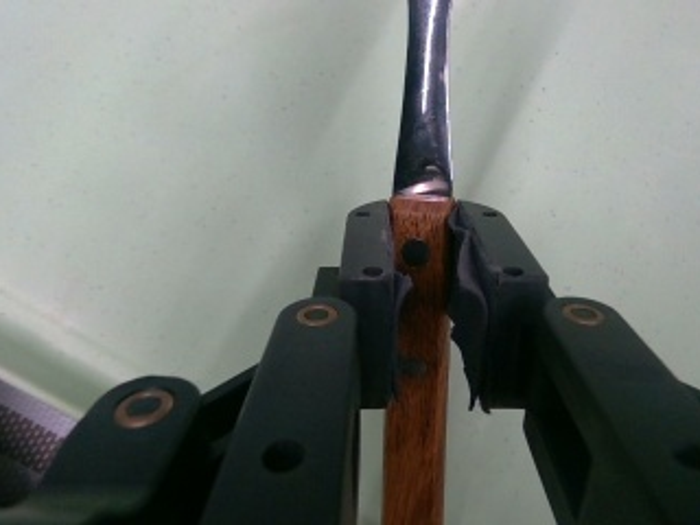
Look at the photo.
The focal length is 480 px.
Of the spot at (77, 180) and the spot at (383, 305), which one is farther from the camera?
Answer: The spot at (77, 180)
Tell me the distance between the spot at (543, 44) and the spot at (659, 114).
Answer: 4.3 cm
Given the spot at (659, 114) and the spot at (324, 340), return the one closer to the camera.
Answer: The spot at (324, 340)
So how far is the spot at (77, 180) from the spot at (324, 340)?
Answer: 10.7 cm
